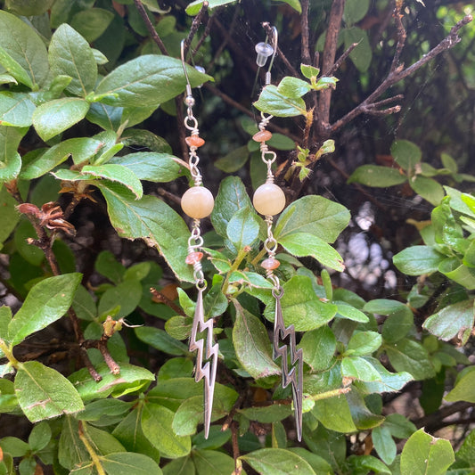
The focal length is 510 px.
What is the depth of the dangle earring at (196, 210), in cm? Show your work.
Edges: (181, 43), (206, 436)
Actual size ≈ 9.7 cm
Apparent size = √((206 - 181)² + (436 - 43)²) = 394 px
Depth = focal length × actual size / apparent size = 510 × 9.7 / 394 = 12.6 cm
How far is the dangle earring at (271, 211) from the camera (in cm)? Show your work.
Edges: (268, 38), (299, 442)
Actual size ≈ 10.4 cm
Apparent size = √((299 - 268)² + (442 - 38)²) = 405 px
Depth = focal length × actual size / apparent size = 510 × 10.4 / 405 = 13.1 cm
